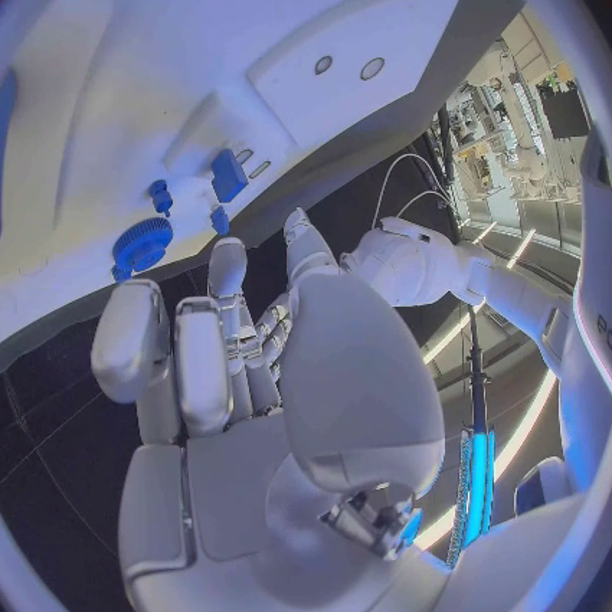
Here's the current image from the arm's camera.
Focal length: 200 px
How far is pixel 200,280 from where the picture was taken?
0.747 m
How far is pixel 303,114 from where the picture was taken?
0.125 m
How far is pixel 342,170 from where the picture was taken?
0.393 m
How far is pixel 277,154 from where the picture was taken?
0.166 m
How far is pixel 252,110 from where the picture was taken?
0.097 m
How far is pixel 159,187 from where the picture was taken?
0.100 m
